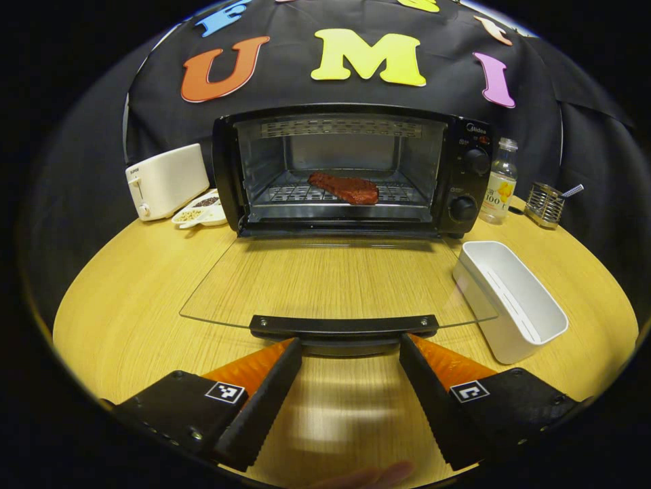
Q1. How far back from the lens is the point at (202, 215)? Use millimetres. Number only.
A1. 360

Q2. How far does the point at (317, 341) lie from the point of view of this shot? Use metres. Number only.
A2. 0.141

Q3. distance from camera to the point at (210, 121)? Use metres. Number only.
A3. 0.471

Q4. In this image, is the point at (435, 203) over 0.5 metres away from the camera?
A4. no

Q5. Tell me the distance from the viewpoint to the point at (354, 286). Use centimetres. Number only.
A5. 22.1

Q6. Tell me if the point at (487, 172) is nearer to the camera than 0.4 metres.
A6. yes

